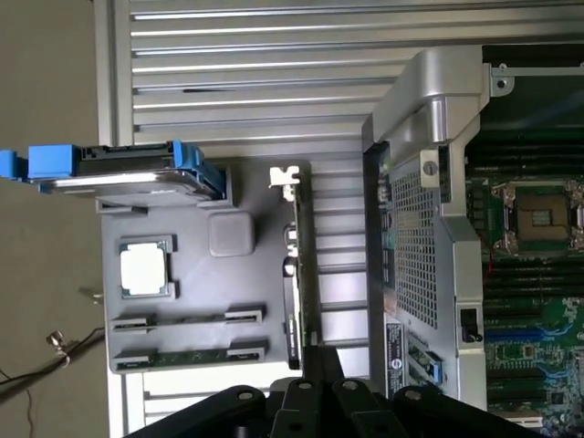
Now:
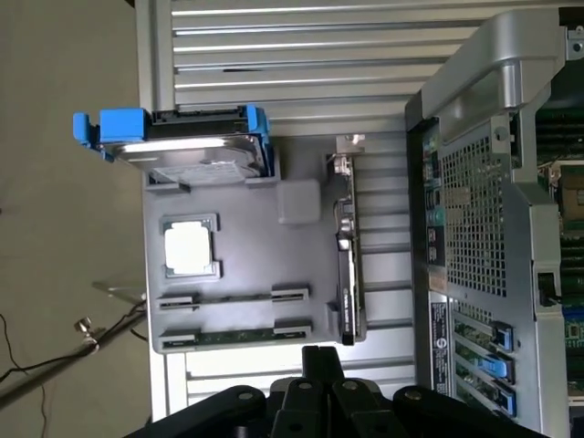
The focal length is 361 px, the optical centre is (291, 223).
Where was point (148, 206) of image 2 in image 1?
[106, 227]
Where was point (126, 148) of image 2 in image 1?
[57, 183]
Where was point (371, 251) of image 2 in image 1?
[329, 271]
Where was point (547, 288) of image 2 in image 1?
[470, 325]
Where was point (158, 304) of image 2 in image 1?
[113, 325]
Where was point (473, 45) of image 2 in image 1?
[406, 78]
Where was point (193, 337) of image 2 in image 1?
[148, 358]
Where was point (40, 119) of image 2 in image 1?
[27, 126]
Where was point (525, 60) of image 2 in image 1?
[450, 97]
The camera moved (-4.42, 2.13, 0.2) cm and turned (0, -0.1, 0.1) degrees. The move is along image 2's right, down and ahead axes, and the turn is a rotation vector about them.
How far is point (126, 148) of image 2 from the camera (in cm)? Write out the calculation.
In image 1: (57, 183)
Lens distortion: small
With the camera's turn undone = (57, 183) rotated by (0, 0.1, -0.1) degrees = (58, 183)
Disparity in x = 58 − 126 = -68 px
Pixels from centre = 58 − 291 = -233 px
Depth = (focal length × move right − pixels from centre × move ahead) ÷ disparity = (361 × (-4.42) − (-233) × 0.2) ÷ (-68) = (-1595.62 − (-46.6)) ÷ (-68) = -1549.02 ÷ (-68) = 22.8 cm
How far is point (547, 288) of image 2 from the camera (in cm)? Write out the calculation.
In image 1: (470, 325)
Lens distortion: small
With the camera's turn undone = (470, 325) rotated by (0, 0.1, -0.1) degrees = (471, 325)
Disparity in x = 471 − 547 = -76 px
Pixels from centre = 471 − 291 = 180 px
Depth = (focal length × move right − pixels from centre × move ahead) ÷ disparity = (361 × (-4.42) − 180 × 0.2) ÷ (-76) = (-1595.62 − 36) ÷ (-76) = -1631.62 ÷ (-76) = 21.5 cm
